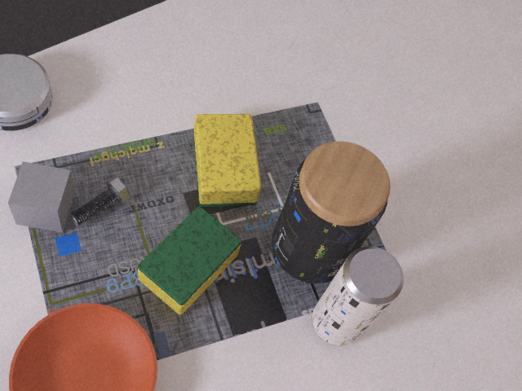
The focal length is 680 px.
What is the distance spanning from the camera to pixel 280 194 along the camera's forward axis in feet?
2.466

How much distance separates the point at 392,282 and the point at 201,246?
0.197 metres

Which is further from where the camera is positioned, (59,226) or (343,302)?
(59,226)

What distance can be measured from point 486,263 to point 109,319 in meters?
0.409

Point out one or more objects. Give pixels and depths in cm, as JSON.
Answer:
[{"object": "sponge", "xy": [188, 260], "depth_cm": 66.1}, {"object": "block", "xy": [42, 196], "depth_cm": 65.7}]

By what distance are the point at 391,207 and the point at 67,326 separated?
1.216 feet

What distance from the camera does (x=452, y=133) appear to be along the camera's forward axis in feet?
2.714

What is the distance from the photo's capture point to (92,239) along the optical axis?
69.4 cm

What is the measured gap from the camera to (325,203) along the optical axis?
0.581m

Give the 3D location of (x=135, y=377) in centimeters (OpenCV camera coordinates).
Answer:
(-11.6, 16.9, 62.7)

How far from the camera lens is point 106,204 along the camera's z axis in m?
0.701

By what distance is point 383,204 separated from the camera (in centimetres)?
59.0

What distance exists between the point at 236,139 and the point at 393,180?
0.191 m

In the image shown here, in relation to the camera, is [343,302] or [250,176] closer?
[343,302]

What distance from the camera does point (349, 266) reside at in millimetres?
574

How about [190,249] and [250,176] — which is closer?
[190,249]

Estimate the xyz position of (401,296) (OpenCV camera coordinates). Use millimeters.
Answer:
(149, 106, 715)

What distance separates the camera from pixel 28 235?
68.6cm
